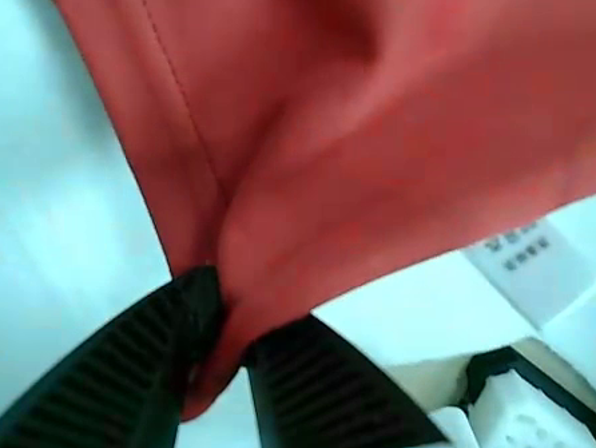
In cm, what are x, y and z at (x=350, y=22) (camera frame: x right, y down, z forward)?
(1.2, -4.6, 13.7)

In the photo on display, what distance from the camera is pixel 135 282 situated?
187mm

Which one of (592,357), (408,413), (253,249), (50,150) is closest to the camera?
(408,413)

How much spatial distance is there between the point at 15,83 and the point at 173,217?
5.4 cm

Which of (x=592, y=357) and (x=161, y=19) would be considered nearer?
(x=161, y=19)

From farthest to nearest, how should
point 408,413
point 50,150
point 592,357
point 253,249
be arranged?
1. point 592,357
2. point 50,150
3. point 253,249
4. point 408,413

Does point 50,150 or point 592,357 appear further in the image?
point 592,357

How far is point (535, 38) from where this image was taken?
0.497 ft

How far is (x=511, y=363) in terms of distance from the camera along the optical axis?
22.2 centimetres

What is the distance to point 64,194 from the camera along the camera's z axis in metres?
0.17

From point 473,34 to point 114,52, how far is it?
8.6 cm

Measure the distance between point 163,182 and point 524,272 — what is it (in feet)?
0.40

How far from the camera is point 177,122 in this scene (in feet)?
0.48

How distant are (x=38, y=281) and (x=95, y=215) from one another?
30mm

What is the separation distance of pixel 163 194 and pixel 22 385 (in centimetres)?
10.1

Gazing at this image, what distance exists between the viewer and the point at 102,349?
10.1 cm

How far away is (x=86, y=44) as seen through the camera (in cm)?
13.7

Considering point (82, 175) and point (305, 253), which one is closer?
point (305, 253)

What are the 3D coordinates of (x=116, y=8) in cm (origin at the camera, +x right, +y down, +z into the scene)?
(-4.2, -5.0, 13.5)

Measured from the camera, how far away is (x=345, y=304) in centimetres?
20.0

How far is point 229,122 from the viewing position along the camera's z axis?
0.15m

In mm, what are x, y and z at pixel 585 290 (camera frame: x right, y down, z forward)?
(94, 22, 208)

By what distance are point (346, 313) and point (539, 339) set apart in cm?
7.0
